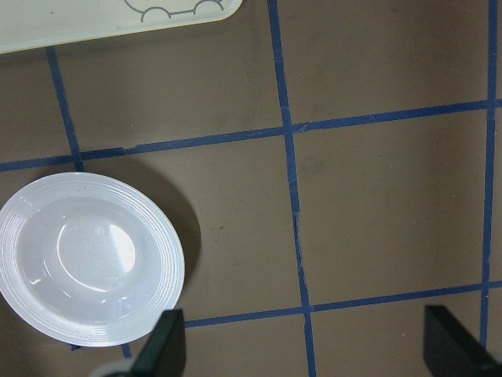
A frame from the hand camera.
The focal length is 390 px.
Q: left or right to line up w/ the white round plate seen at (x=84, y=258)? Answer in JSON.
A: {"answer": "left"}
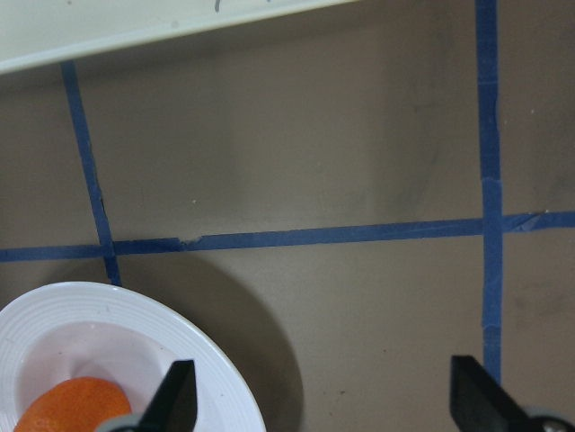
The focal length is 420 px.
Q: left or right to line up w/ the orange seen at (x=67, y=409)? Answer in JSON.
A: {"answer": "left"}
